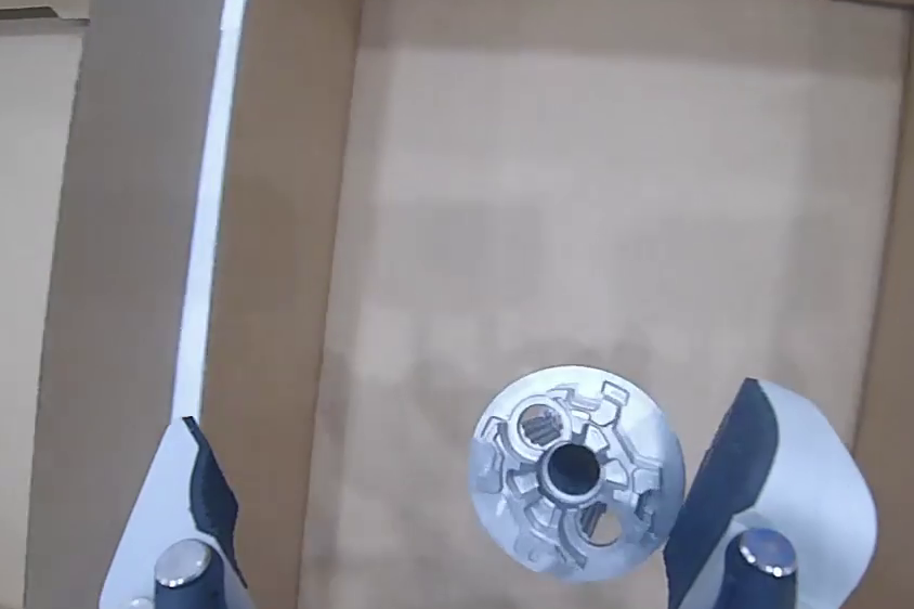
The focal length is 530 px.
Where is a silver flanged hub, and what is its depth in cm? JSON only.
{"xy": [574, 481], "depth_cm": 10.3}
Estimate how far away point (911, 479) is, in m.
0.147
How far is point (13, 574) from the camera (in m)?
0.240
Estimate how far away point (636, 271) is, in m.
0.185
